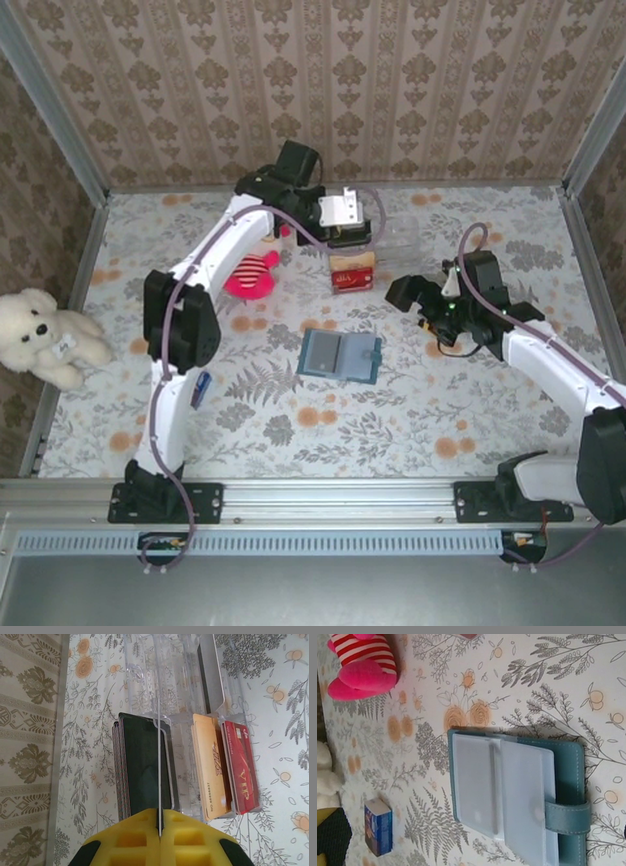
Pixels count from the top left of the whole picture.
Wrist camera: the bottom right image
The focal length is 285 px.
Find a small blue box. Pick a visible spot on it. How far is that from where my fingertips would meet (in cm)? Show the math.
Where the fingertips would meet: pixel (488, 819), depth ~ 9.3 cm
Small blue box: pixel (379, 827), depth ~ 43.7 cm
Ahead = object depth - fingertip depth = 43.7 - 9.3 = 34.4 cm
Right of the fingertips ~ -16.4 cm
Down from the fingertips ~ 14.5 cm
Total distance = sqrt(ahead**2 + right**2 + down**2) = sqrt(34.4**2 + (-16.4)**2 + 14.5**2) = 40.8 cm
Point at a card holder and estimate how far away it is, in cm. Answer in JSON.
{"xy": [573, 762], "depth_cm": 20.4}
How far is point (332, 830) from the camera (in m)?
0.084
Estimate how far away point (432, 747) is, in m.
0.348
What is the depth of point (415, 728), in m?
0.373
